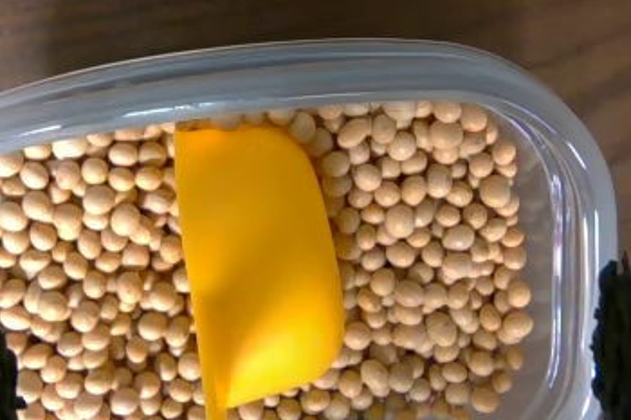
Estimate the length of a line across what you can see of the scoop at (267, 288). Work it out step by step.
True size ≈ 3.4 cm
Endpoints: (192, 298), (338, 279)
Apparent size = √((338 − 192)² + (298 − 279)²) = 147 px
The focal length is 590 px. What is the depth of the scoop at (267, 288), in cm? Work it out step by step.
Distance = focal length × true size / apparent size = 590 × 3.4 / 147 = 13.6 cm
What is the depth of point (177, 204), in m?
0.138
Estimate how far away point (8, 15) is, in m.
0.177
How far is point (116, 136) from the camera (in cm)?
13.2
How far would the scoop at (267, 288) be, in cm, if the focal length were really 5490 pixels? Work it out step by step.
Distance = focal length × true size / apparent size = 5490 × 3.4 / 147 = 127.0 cm
